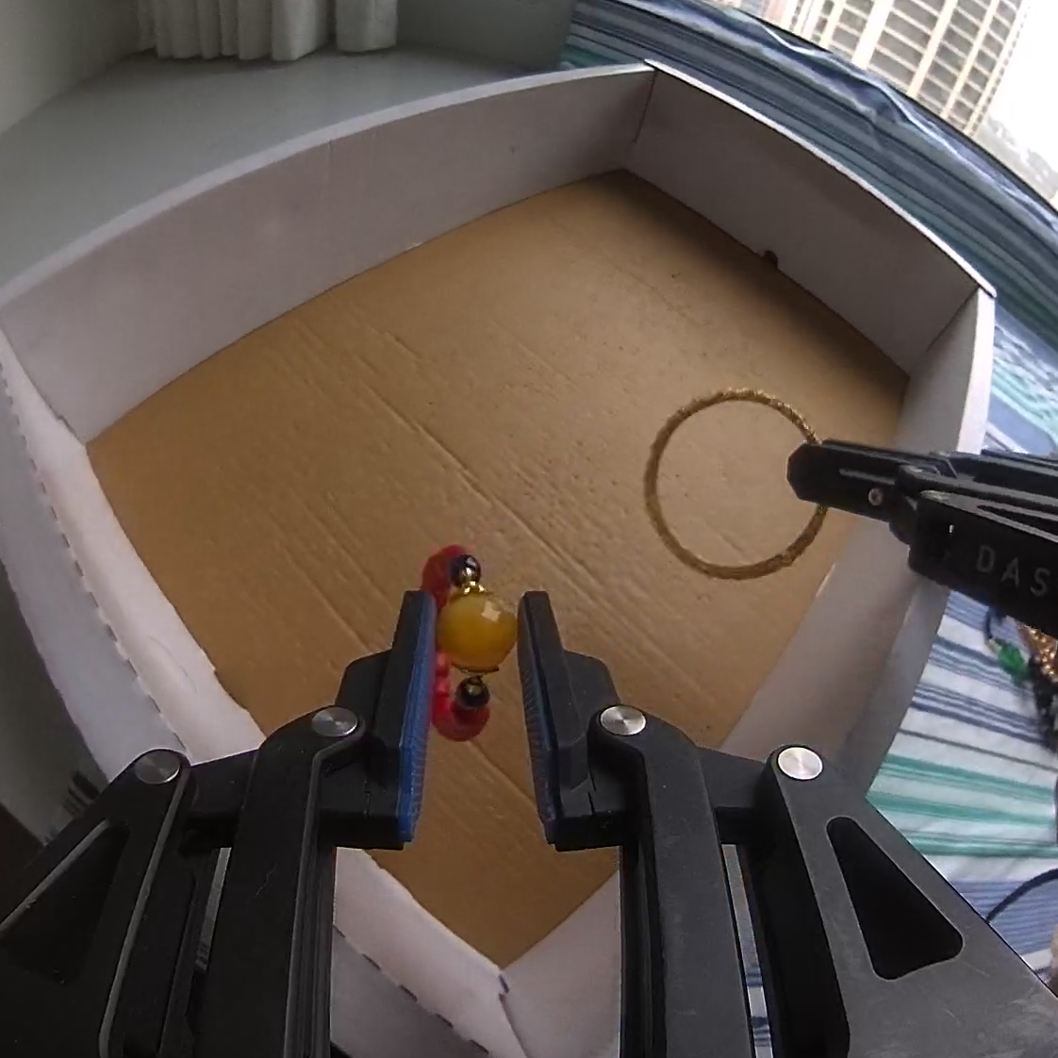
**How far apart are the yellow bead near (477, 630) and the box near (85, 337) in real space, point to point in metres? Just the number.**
0.208

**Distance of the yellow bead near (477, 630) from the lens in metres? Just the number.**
0.117

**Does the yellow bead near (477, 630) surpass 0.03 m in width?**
no

